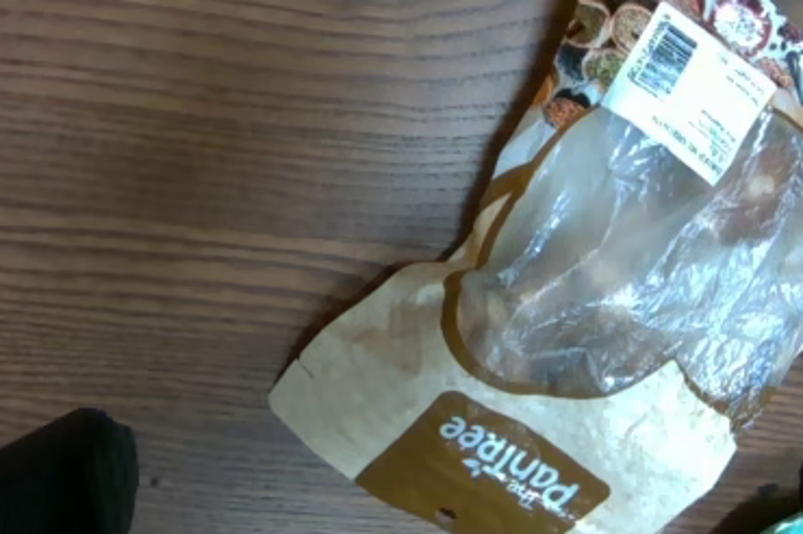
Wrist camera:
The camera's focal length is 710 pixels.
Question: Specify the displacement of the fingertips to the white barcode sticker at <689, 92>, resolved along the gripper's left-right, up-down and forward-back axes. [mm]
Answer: 71 mm to the right, 6 mm up and 143 mm forward

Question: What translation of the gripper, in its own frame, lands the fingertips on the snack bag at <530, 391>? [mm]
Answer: 22 mm to the right, 80 mm down and 104 mm forward

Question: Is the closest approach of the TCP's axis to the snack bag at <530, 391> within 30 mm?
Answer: No

